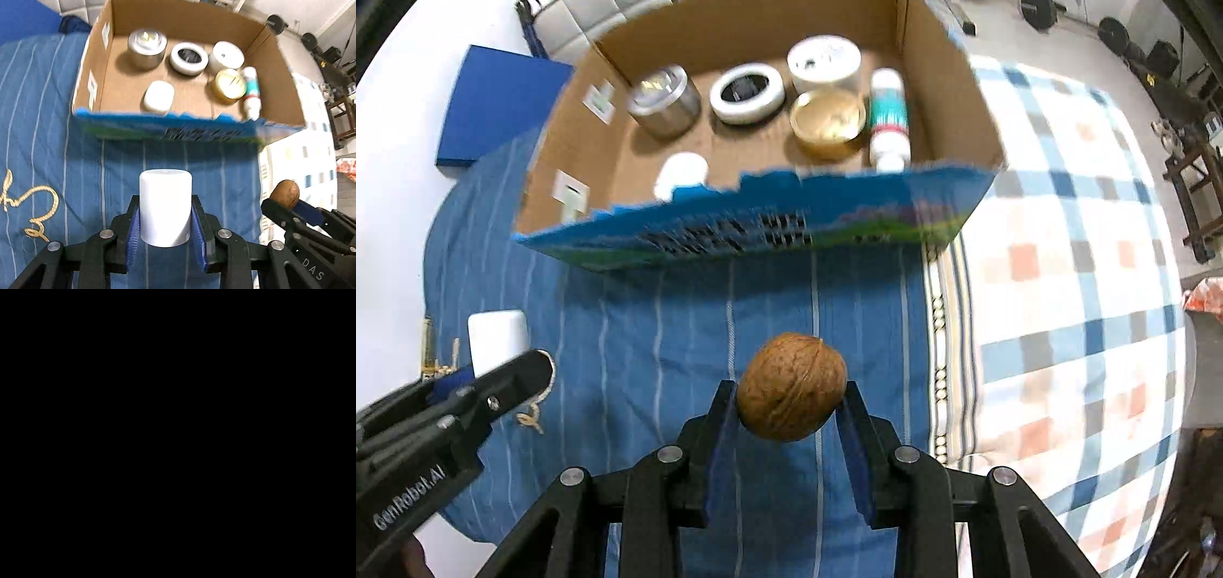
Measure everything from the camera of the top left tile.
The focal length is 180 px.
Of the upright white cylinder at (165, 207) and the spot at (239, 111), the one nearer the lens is the upright white cylinder at (165, 207).
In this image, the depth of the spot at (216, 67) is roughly 32.5cm.
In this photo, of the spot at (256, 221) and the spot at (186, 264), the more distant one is the spot at (256, 221).
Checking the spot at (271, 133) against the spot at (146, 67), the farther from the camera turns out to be the spot at (146, 67).
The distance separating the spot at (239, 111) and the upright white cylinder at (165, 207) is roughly 29.0cm.
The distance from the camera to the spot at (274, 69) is 28.5cm.
